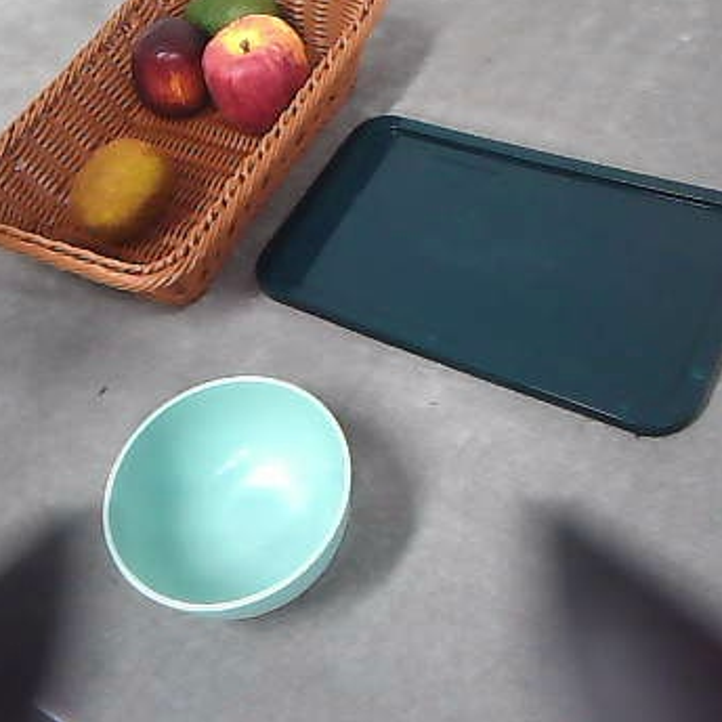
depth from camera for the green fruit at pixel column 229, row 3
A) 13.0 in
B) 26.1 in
B
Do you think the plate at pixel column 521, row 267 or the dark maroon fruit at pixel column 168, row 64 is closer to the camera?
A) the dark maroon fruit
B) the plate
B
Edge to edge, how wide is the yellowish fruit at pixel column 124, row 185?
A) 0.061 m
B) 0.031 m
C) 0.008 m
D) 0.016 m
A
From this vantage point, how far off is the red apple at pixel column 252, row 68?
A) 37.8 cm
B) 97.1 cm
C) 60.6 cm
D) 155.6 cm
C
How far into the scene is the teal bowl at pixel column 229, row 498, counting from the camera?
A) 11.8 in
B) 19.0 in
B
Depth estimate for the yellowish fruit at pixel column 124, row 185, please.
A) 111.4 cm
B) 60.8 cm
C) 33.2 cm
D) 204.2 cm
B
